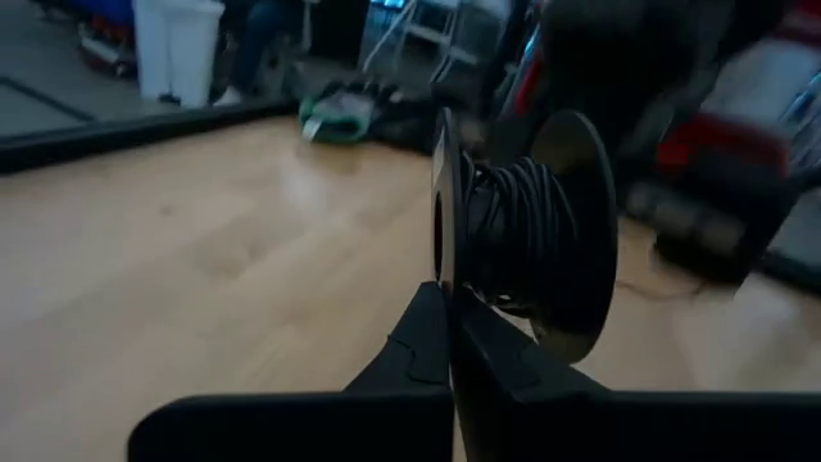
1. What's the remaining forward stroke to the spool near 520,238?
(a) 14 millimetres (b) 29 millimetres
(a) 14 millimetres
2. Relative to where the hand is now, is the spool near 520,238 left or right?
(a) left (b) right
(b) right
